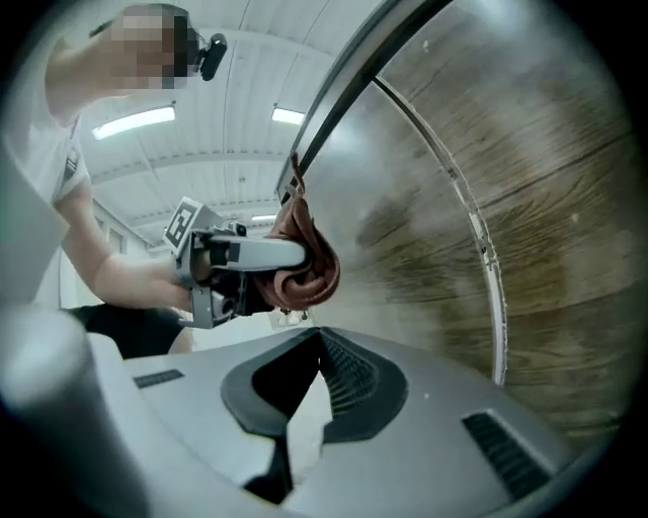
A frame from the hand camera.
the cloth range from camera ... 12.8 cm
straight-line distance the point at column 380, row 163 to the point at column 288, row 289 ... 17.5 cm
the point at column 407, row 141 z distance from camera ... 12.5 cm
